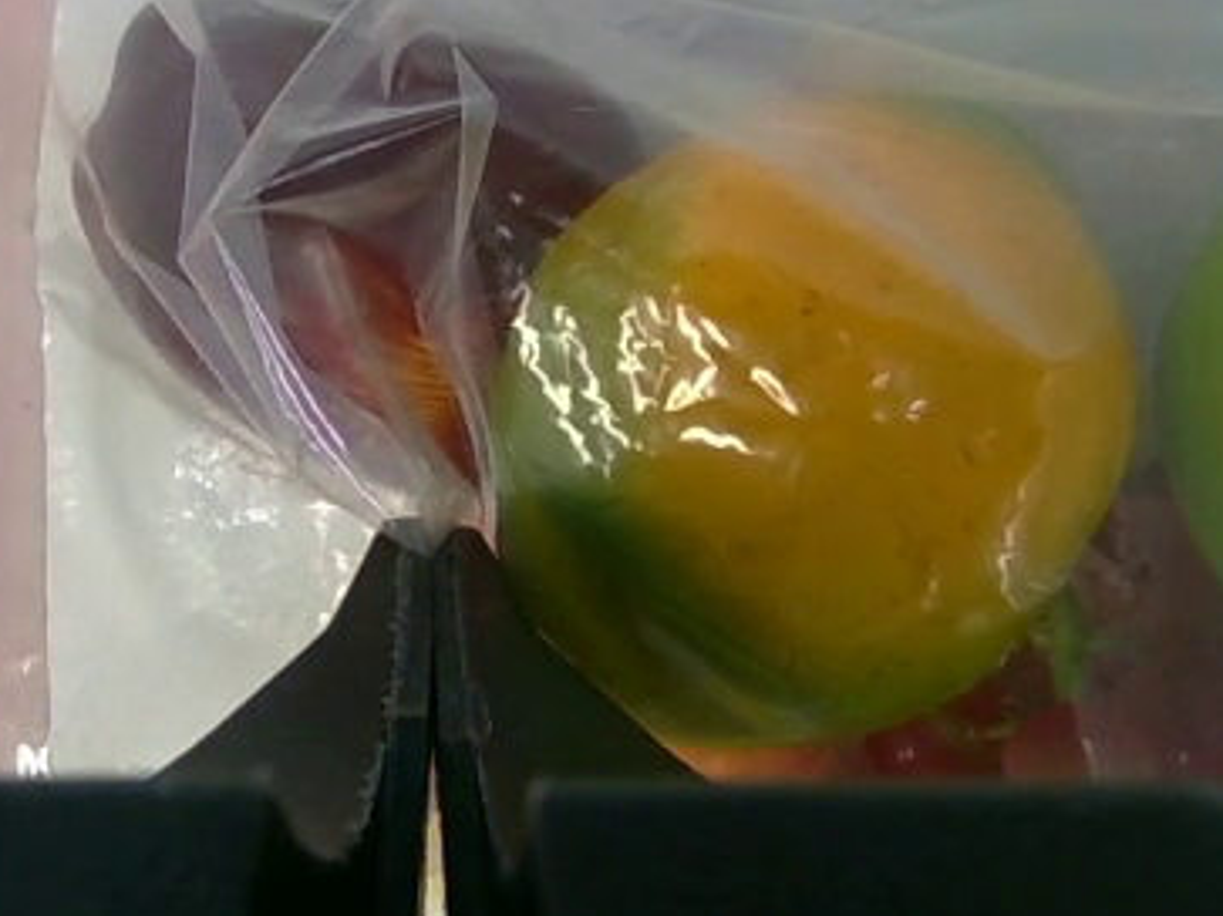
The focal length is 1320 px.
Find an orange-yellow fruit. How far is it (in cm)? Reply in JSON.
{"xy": [813, 388], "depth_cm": 12.0}
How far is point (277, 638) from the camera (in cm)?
27.6
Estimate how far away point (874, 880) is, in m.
0.03
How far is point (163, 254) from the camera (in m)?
0.18
